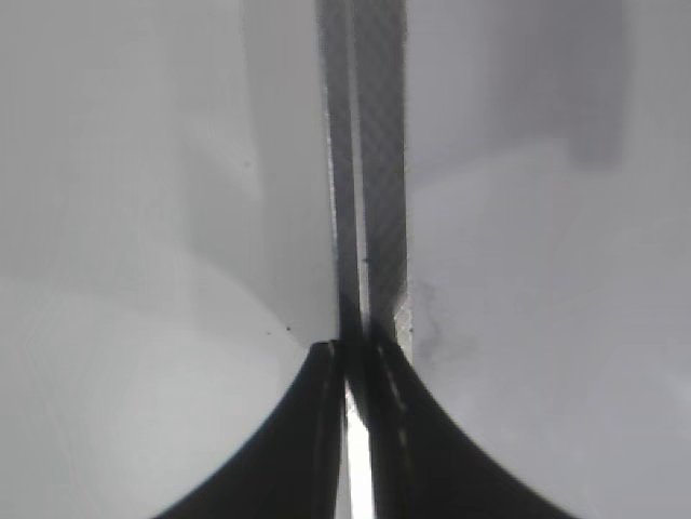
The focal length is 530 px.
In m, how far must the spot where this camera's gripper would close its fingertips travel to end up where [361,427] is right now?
0.012

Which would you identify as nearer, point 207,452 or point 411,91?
point 411,91

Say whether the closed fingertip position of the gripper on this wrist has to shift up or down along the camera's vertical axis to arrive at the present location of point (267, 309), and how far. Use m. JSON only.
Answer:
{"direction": "up", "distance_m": 0.020}

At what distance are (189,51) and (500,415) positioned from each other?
0.108m

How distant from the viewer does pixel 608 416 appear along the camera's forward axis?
0.130 meters

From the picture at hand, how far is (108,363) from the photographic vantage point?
12.5 cm

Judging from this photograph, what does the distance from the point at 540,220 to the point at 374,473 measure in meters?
0.063

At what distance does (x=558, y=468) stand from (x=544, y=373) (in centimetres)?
2.7

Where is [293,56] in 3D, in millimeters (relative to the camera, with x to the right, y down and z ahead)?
(-11, -37, 107)

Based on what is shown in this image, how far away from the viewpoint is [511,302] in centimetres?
12.2

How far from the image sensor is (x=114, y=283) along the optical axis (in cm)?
12.0

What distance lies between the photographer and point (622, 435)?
13.1 cm

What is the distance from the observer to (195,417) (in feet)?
0.424

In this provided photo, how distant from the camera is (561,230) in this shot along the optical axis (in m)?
0.117

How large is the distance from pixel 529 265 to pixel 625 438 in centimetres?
5.2

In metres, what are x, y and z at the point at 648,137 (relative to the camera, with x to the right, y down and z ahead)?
(0.063, -0.022, 0.111)

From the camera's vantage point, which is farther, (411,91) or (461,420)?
(461,420)

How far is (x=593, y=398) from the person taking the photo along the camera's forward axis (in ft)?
0.423

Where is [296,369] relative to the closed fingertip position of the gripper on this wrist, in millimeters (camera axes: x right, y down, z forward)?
(-14, -5, 6)

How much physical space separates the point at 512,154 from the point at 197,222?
0.227 feet

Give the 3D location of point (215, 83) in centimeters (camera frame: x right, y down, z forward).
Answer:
(-2.6, -3.2, 10.8)

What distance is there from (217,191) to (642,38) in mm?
91

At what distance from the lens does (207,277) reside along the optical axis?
0.119 m

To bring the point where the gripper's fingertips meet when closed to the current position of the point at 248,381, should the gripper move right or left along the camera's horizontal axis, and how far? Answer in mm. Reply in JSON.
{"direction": "left", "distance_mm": 26}
